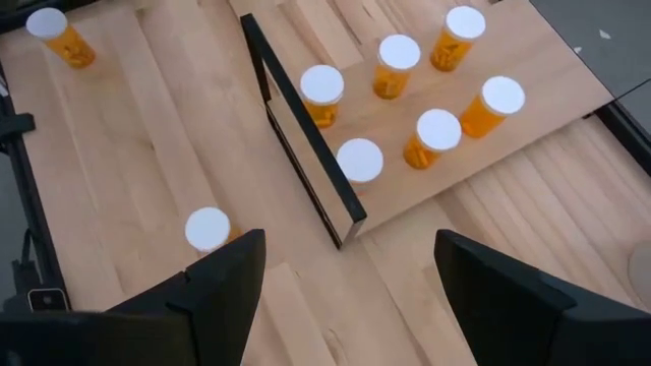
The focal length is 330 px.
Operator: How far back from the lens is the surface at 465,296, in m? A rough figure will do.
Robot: 0.09
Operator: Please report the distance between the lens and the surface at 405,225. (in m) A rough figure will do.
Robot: 0.42
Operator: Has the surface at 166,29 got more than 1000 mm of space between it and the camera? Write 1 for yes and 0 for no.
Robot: 0
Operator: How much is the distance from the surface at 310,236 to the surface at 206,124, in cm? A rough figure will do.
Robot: 21
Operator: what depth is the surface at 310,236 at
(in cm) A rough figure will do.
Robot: 41
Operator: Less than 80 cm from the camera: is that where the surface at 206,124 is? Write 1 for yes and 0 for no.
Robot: 1
